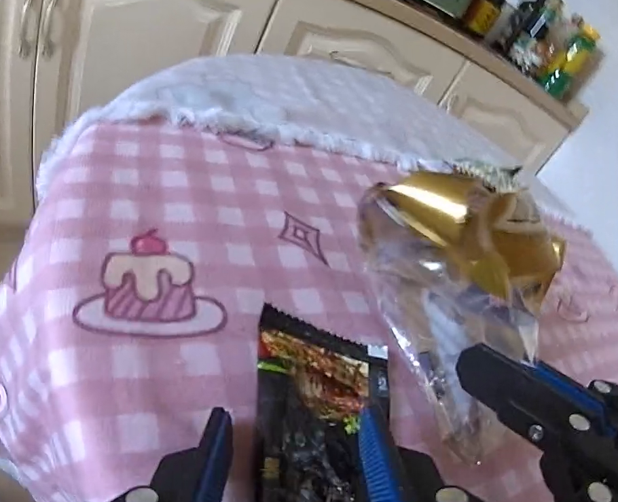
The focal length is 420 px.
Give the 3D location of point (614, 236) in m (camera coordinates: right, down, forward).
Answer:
(0.730, -0.066, 0.808)

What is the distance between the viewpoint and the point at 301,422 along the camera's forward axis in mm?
124

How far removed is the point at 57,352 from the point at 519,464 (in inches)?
7.62

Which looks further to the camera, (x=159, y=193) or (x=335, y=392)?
(x=159, y=193)

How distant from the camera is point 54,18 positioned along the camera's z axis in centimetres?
55.0

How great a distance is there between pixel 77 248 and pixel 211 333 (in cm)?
6.2

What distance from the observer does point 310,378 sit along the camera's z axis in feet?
0.454

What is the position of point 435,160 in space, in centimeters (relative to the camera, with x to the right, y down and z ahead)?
(10.5, -7.7, 33.4)

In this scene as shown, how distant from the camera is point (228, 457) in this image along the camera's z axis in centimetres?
9.7

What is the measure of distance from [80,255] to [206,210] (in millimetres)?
62

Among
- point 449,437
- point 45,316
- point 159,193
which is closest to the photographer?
point 45,316

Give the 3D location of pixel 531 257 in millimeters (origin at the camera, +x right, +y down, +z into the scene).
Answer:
(87, 0, 148)

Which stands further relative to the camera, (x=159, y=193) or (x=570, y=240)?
(x=570, y=240)

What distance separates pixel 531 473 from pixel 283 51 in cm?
74.8

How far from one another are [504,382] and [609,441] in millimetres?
40

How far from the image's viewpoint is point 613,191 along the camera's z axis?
2.689 ft

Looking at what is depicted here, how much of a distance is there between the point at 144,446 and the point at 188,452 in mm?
25

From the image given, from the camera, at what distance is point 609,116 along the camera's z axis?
0.831m

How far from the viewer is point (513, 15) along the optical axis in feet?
3.087

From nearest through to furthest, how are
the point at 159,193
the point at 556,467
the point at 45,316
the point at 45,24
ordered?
the point at 556,467, the point at 45,316, the point at 159,193, the point at 45,24

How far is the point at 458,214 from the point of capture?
0.134 m

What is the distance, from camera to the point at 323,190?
236 millimetres

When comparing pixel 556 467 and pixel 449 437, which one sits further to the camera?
pixel 449 437
